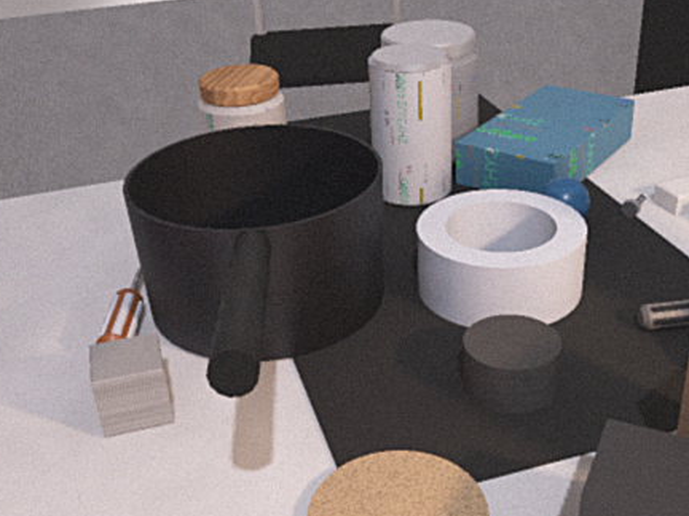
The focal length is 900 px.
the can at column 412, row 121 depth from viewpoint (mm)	708
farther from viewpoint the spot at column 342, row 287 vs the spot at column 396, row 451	spot at column 342, row 287
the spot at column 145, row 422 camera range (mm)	522
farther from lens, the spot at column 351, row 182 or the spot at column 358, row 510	spot at column 351, row 182
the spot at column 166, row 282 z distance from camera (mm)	565
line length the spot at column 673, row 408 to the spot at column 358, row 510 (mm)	195
